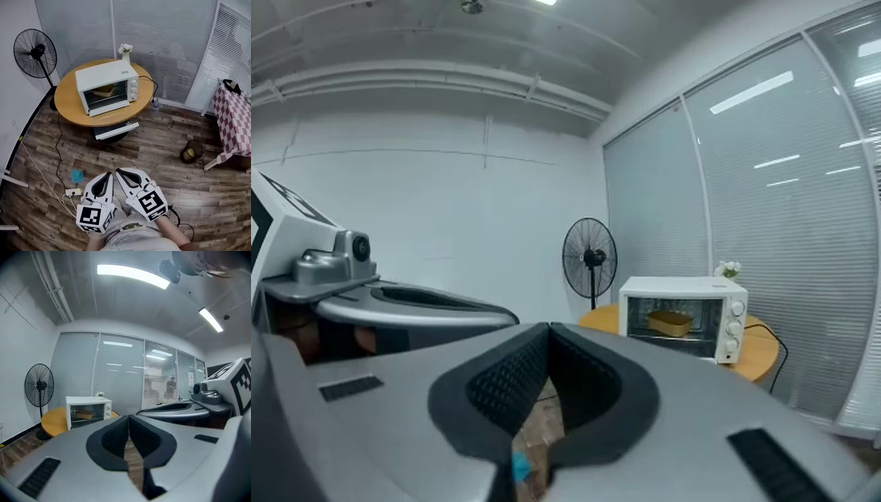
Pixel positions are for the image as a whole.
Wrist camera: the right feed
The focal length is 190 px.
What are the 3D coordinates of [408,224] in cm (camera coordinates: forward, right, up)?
(141.6, -145.8, 21.8)

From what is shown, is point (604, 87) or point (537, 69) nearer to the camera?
point (537, 69)

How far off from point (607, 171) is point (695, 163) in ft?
3.397

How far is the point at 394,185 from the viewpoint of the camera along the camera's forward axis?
1.327 metres

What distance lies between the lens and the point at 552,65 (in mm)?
1597

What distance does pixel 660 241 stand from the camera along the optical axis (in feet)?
5.010

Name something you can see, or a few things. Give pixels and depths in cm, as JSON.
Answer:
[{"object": "container", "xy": [668, 321], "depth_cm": 66.7}]

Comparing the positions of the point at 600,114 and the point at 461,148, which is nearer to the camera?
the point at 461,148

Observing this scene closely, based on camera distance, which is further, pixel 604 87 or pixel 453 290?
pixel 604 87

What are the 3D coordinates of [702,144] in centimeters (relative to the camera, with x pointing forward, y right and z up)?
(108.8, 100.2, 74.4)

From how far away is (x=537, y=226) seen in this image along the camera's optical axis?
1995mm

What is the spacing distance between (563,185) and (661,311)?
5.804ft

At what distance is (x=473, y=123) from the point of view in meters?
1.636

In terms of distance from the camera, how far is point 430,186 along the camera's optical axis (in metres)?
1.494

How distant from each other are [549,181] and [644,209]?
3.536 ft

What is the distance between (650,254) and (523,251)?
4.068ft

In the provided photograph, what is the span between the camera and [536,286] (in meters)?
1.995

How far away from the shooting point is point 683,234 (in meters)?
1.335
